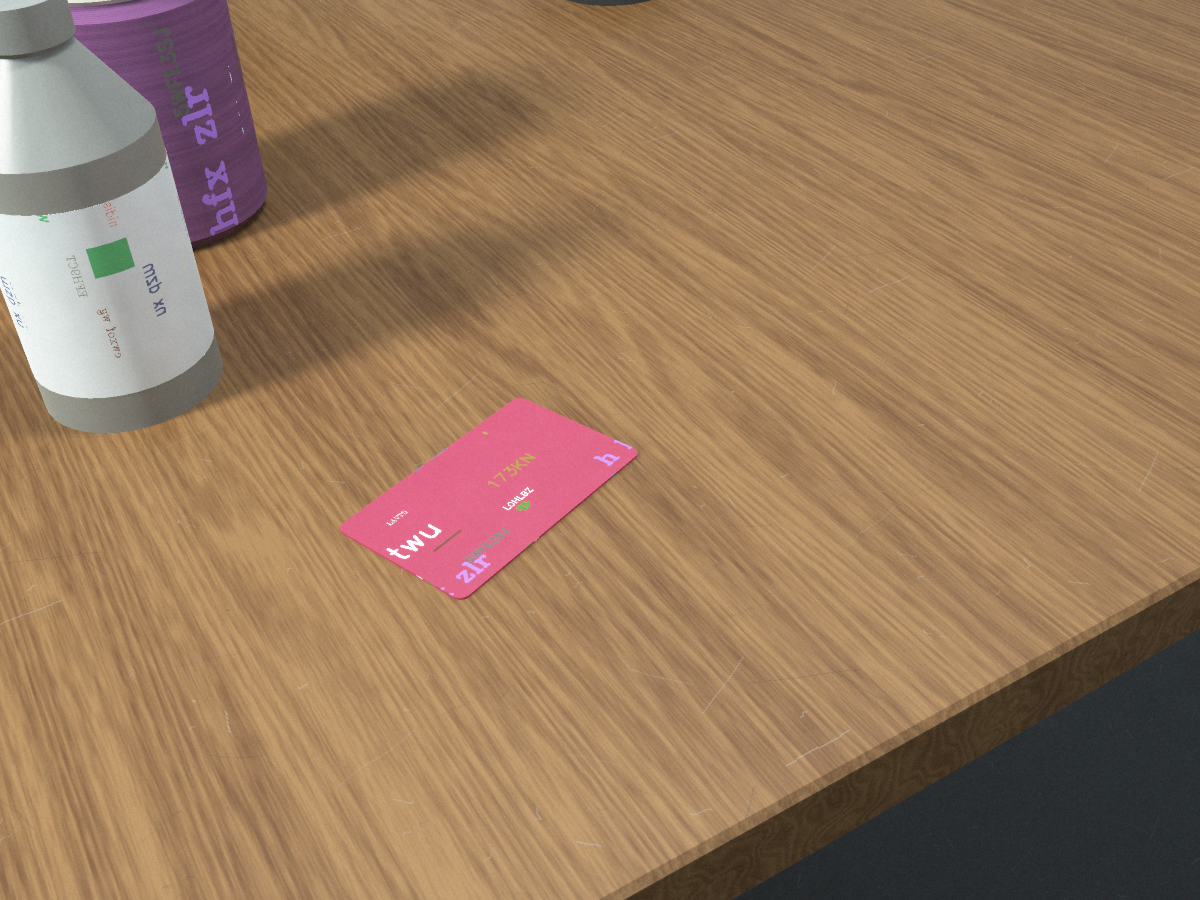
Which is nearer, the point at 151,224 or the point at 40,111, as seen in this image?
the point at 40,111

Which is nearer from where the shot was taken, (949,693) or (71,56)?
(949,693)

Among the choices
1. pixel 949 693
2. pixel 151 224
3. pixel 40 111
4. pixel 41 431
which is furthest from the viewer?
pixel 41 431

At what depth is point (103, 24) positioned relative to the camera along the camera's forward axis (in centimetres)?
48.4

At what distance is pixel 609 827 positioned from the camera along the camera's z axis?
0.315 m

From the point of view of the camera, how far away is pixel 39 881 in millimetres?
310

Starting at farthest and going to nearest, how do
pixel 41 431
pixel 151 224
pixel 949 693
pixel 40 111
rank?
1. pixel 41 431
2. pixel 151 224
3. pixel 40 111
4. pixel 949 693

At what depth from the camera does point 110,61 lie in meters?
0.492

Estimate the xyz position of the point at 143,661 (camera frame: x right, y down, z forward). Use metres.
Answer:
(-0.128, 0.059, 0.365)

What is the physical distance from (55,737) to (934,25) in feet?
1.916

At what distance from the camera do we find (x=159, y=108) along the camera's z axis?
1.667ft

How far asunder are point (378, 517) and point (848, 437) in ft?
0.510

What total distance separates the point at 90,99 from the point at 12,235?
0.161 ft

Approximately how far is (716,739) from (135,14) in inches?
13.67

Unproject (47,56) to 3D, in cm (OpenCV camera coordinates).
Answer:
(-16.5, -11.8, 39.0)

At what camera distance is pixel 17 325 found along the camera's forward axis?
1.429 ft

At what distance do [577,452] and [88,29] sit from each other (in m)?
0.247

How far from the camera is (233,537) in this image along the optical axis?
0.405 m

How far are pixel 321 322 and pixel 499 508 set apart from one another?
137 millimetres

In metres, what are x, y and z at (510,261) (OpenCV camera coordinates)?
(-0.037, -0.077, 0.532)

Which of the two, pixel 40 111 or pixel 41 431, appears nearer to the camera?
pixel 40 111

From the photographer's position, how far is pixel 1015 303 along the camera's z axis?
1.612ft

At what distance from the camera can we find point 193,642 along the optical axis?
0.370 metres
